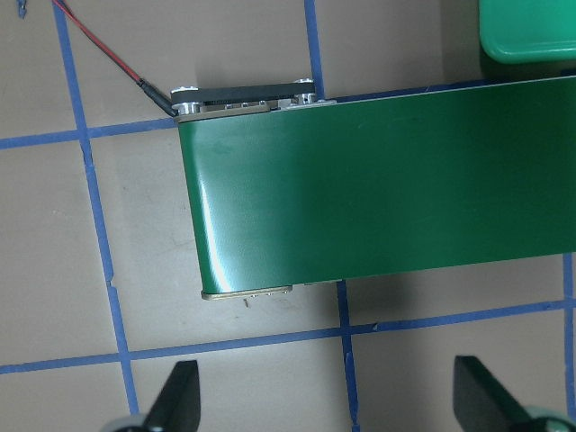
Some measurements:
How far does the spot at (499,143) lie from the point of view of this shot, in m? 0.353 meters
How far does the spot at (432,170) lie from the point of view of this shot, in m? 0.354 meters
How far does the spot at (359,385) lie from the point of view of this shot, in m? 0.457 meters
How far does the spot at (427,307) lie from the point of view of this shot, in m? 0.445 meters
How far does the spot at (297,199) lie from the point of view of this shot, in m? 0.355 meters
